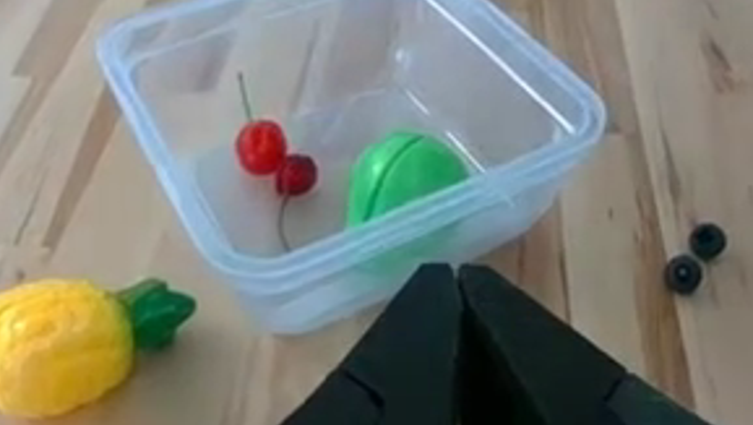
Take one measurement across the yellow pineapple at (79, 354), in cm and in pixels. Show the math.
Physical size ~ 4.5 cm
Opposite edges: (79, 280), (79, 408)
Size in the image = 408 - 280 = 128 px
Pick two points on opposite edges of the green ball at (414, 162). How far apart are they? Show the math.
Physical size ~ 4.8 cm
Opposite edges: (347, 192), (453, 146)
Size in the image = sqrt((453 - 347)**2 + (192 - 146)**2) = 116 px
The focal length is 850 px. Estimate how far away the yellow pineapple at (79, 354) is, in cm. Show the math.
Distance from the camera = focal length * physical size / size in the image = 850 * 4.5 / 128 = 29.9 cm
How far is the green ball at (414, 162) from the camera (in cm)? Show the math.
Distance from the camera = focal length * physical size / size in the image = 850 * 4.8 / 116 = 35.2 cm
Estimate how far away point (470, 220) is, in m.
0.322
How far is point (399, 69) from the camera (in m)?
0.456
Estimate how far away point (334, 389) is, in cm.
7.0
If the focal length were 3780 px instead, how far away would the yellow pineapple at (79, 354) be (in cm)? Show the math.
Distance from the camera = focal length * physical size / size in the image = 3780 * 4.5 / 128 = 132.9 cm
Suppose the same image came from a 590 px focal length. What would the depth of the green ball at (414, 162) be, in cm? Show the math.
Distance from the camera = focal length * physical size / size in the image = 590 * 4.8 / 116 = 24.4 cm
